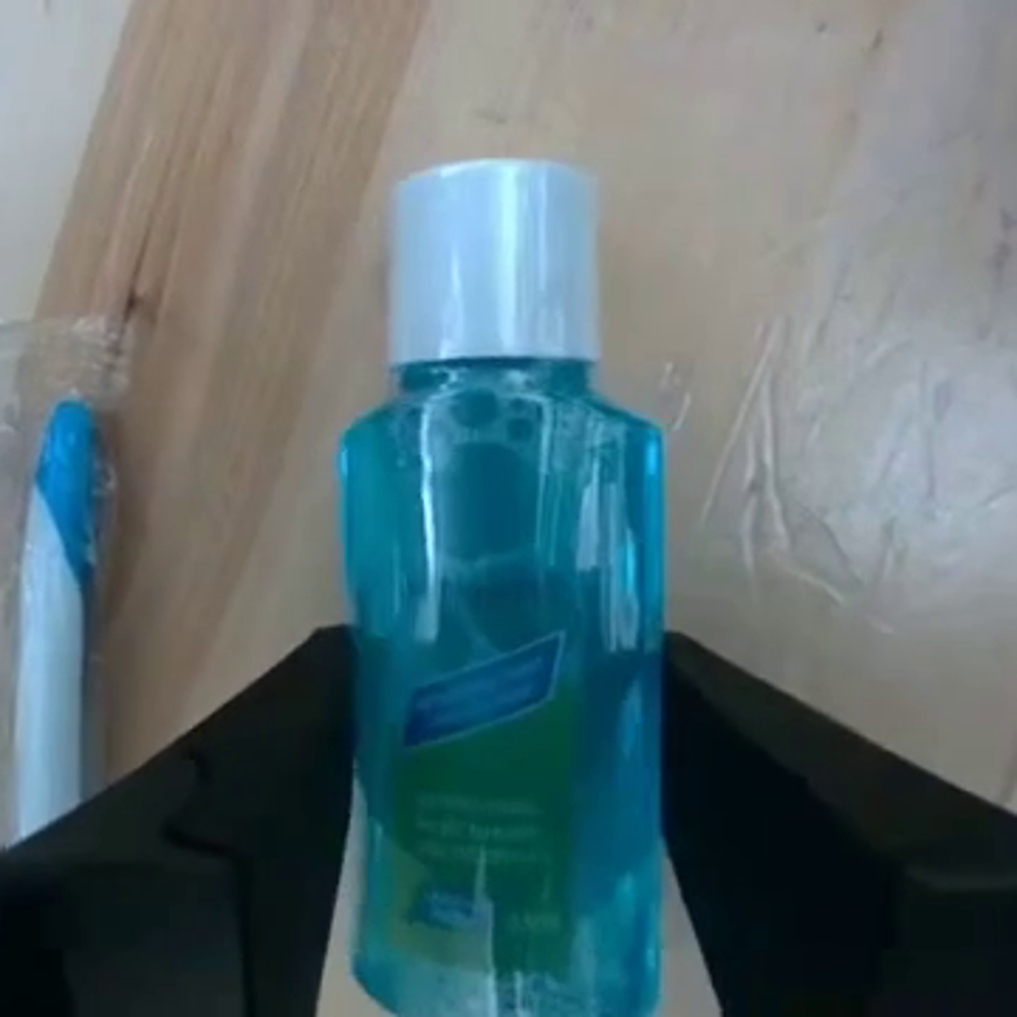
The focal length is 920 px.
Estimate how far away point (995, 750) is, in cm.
9.8
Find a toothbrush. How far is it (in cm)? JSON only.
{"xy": [57, 532], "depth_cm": 10.8}
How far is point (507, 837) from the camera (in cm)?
8.4
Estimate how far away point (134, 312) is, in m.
0.113
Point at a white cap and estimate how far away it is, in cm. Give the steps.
Location: (498, 283)
Endpoints: (394, 264), (594, 258)
Size in pixels = √((594 − 394)² + (264 − 258)²) = 200 px
Real size ≈ 2.0 cm
Distance = focal length × real size / size in pixels = 920 × 2.0 / 200 = 9.2 cm
